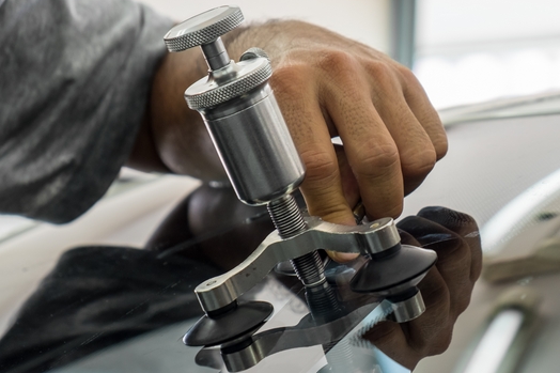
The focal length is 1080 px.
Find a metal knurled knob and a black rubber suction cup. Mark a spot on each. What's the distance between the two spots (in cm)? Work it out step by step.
Metal knurled knob: at (203, 28), depth ≈ 41.2 cm
Black rubber suction cup: at (228, 324), depth ≈ 44.7 cm
Offset in the image plane ≈ 11.6 cm
Depth offset = 44.7 - 41.2 = 3.5 cm
Straight-line distance = sqrt(offset in the image plane^2 + depth offset^2) = sqrt(11.6^2 + 3.5^2) = 12.1 cm
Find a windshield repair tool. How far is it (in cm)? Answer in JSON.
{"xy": [273, 186], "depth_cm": 43.8}
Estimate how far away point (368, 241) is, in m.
0.449
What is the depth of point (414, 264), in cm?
44.4
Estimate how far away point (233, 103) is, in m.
0.425
